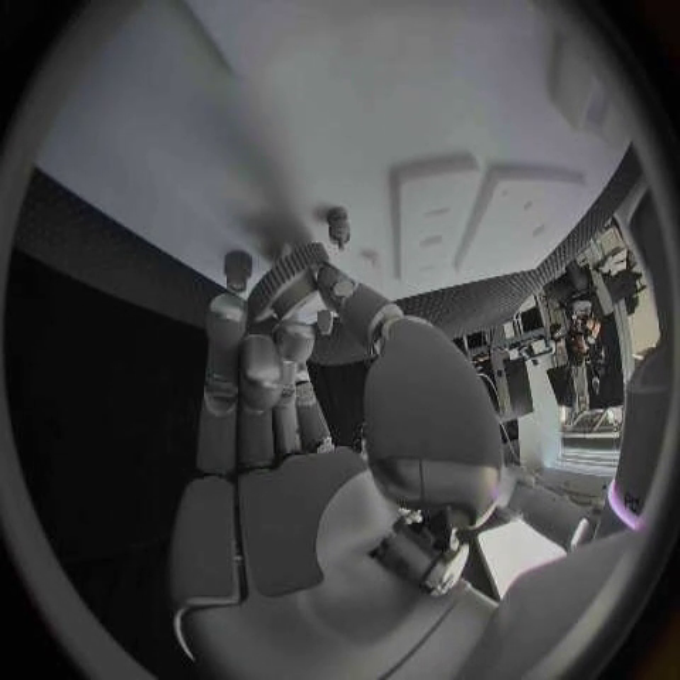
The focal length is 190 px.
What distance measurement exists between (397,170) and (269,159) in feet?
0.219

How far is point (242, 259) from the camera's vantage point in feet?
0.417

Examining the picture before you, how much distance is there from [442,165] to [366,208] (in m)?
0.051

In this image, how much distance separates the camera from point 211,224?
99 millimetres

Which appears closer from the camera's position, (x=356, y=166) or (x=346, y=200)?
(x=356, y=166)

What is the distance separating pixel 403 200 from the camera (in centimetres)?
9.6

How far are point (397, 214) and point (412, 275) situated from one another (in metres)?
0.081

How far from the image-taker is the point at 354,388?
2019 mm

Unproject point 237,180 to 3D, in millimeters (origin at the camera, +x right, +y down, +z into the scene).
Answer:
(-51, -67, 79)

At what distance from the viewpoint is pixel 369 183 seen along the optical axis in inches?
3.67

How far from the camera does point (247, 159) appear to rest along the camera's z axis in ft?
0.232

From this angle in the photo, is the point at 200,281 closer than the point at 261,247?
No

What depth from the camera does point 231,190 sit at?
83 mm

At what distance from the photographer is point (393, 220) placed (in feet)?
0.394

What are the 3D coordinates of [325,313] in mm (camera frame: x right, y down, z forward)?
(-12, -26, 235)

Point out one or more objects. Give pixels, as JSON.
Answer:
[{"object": "small gear", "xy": [289, 276]}, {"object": "board", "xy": [397, 128]}]

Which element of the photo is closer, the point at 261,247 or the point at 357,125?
the point at 357,125

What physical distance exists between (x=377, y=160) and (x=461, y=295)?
0.817 ft
